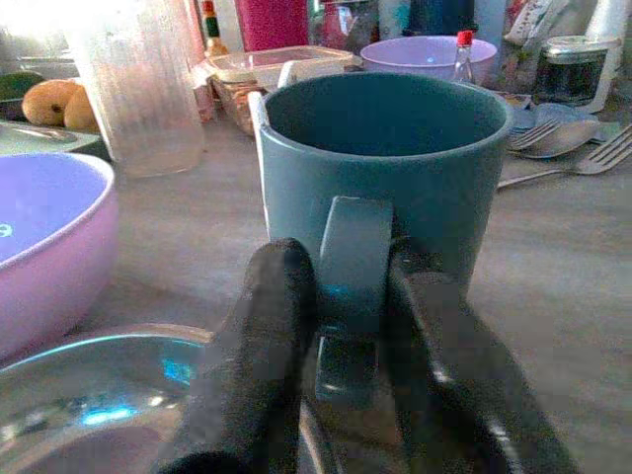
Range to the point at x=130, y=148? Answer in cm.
33.6
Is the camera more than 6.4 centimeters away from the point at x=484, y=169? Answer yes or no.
yes
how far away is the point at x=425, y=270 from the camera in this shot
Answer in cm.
7.8
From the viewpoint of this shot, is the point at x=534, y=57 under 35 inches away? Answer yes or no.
yes
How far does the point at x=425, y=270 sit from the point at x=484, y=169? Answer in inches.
1.9
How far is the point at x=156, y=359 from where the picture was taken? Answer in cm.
14.9
